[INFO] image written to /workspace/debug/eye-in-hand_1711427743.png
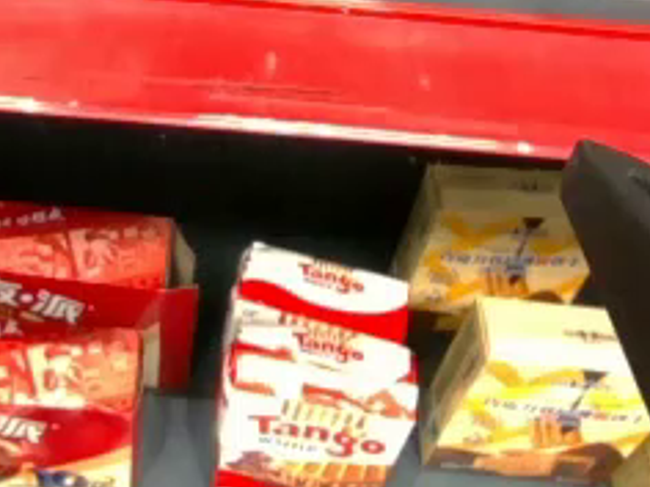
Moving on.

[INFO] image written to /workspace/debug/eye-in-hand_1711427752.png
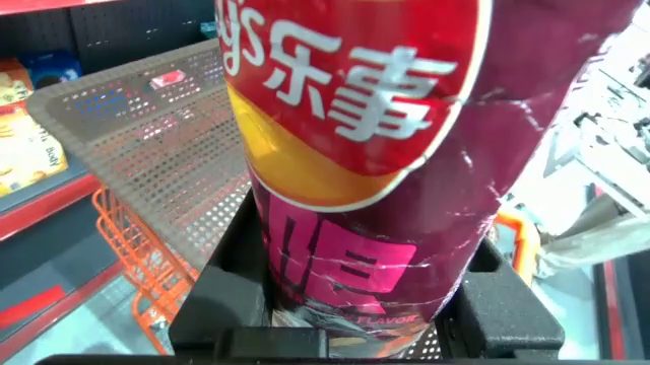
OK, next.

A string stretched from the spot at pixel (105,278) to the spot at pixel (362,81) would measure 44.2 in.
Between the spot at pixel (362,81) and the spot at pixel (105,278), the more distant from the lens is the spot at pixel (105,278).
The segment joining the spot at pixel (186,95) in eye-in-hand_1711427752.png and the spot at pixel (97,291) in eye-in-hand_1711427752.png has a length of 28.9 in.
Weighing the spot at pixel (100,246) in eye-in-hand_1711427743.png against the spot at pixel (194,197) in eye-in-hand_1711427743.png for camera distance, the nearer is the spot at pixel (100,246) in eye-in-hand_1711427743.png.
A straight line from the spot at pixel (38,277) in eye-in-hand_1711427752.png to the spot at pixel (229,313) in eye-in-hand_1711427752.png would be 42.8 in long.
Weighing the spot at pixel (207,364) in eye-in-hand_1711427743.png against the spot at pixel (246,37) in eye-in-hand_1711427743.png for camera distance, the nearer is the spot at pixel (246,37) in eye-in-hand_1711427743.png.
